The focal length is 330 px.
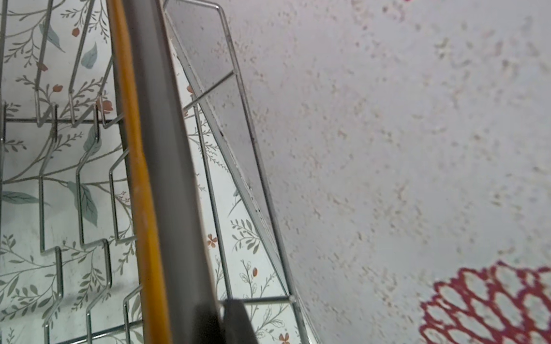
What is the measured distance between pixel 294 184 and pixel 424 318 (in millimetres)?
160

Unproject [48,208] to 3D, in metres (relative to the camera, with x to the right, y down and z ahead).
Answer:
(-0.177, 0.028, 0.226)

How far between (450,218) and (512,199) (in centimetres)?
4.3

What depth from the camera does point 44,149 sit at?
0.23 m

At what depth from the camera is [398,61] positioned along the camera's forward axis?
0.28 meters

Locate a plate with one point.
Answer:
[159,152]

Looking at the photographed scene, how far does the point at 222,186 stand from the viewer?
344 millimetres

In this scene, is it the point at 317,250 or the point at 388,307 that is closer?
the point at 388,307

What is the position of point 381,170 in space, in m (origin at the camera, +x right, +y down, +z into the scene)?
(0.090, -0.004, 0.321)

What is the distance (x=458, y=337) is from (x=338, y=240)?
0.12 metres

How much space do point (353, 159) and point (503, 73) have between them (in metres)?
0.13

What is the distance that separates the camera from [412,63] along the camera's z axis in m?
0.28

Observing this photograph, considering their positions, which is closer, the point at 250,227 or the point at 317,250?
the point at 250,227

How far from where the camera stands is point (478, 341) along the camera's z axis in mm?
323

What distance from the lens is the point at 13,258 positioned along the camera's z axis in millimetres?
203

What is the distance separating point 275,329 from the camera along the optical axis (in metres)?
0.34

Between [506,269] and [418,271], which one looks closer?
[506,269]

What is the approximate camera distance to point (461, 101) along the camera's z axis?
0.27 metres
